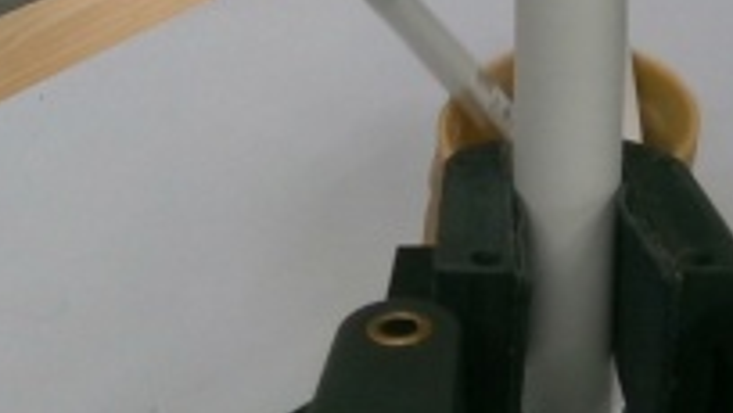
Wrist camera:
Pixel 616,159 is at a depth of 9.0 cm.
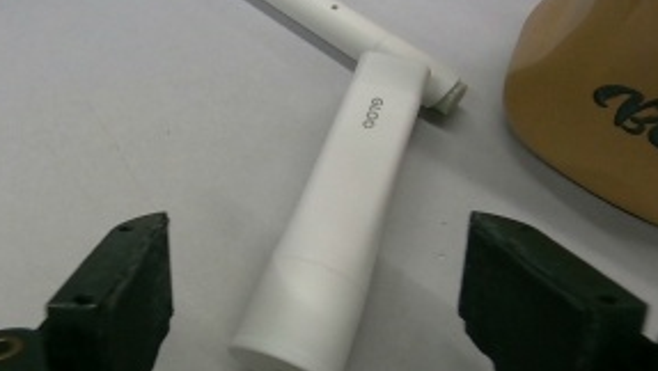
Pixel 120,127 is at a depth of 14.9 cm.
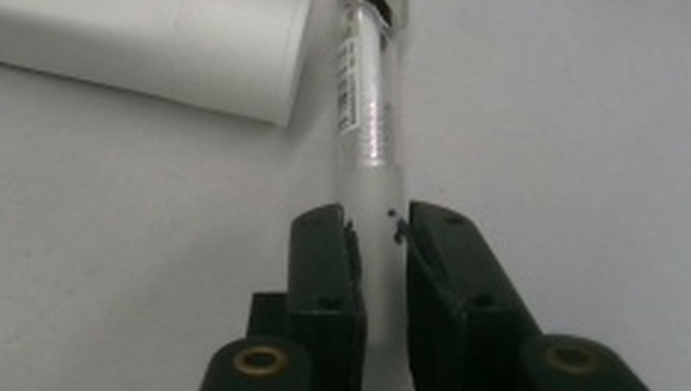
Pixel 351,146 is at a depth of 10.1 cm.
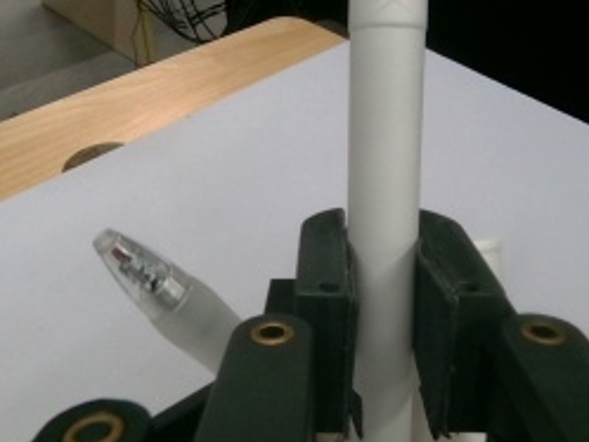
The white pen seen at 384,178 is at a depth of 8.9 cm.
